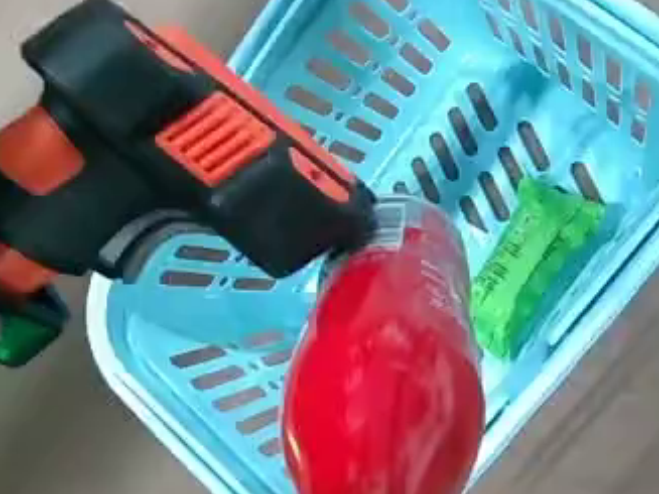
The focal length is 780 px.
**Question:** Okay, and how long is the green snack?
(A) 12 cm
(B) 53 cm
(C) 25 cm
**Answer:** (A) 12 cm

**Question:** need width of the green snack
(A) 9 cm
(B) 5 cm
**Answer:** (B) 5 cm

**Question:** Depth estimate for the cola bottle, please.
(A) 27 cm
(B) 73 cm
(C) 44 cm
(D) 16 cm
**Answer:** (D) 16 cm

